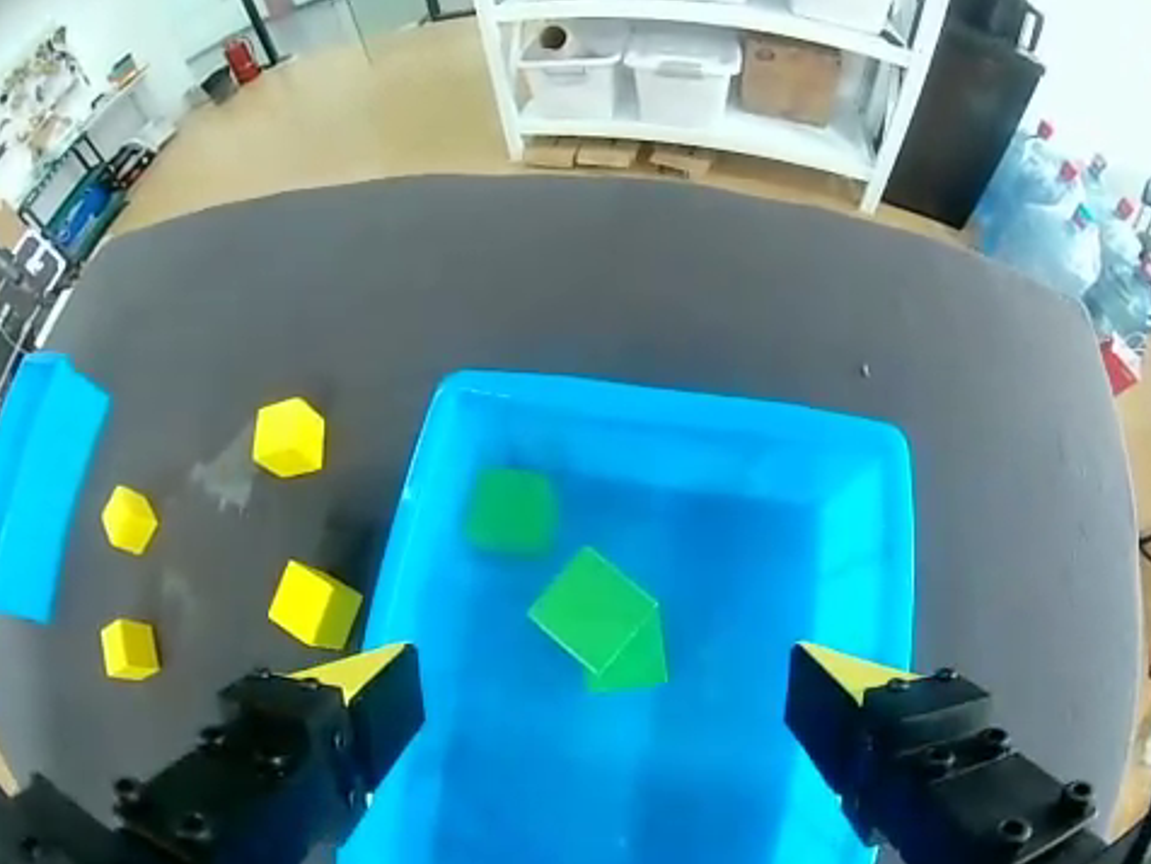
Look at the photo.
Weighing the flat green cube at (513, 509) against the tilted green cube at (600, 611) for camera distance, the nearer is the tilted green cube.
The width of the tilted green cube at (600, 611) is 30 millimetres.
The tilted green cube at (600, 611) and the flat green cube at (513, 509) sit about 74 millimetres from each other.
